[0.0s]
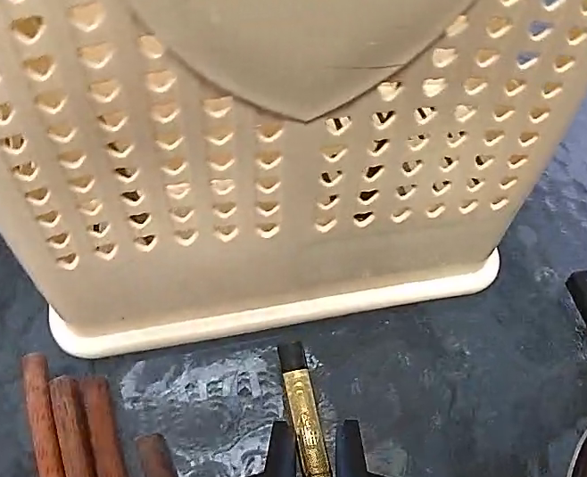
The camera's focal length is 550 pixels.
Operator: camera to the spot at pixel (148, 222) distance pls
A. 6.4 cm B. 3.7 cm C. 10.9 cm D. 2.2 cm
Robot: C.
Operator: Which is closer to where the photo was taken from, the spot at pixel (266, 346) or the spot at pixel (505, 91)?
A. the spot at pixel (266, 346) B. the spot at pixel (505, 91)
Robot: B.
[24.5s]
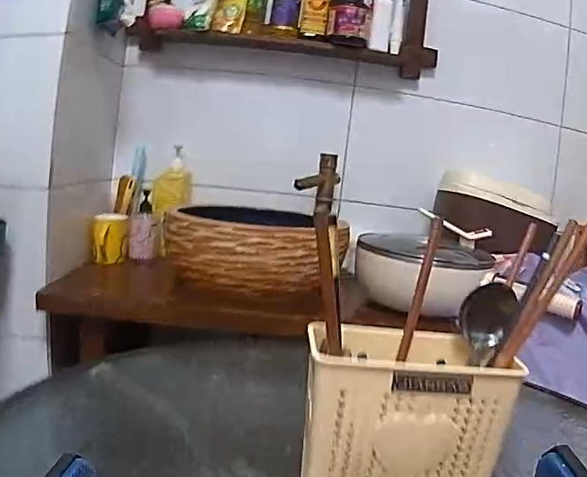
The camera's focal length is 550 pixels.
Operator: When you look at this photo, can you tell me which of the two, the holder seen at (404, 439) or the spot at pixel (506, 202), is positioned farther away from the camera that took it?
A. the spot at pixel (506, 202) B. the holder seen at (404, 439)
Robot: A.
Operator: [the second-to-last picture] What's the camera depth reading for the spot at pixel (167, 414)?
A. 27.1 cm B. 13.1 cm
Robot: B.
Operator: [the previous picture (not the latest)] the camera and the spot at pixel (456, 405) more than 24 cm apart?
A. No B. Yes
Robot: A.
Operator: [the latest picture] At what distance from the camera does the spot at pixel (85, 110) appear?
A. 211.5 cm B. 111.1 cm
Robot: B.
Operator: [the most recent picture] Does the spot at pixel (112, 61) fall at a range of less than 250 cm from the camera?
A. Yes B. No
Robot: A.
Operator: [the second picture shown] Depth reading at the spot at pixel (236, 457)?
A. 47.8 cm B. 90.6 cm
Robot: A.
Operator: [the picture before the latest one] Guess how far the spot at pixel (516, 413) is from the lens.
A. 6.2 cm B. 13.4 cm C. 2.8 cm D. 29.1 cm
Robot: B.
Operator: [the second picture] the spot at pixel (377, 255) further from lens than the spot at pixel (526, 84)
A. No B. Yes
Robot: A.
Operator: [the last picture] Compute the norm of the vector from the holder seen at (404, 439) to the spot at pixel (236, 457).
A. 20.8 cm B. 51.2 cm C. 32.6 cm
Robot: A.
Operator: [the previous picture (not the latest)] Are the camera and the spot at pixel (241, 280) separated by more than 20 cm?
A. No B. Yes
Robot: A.
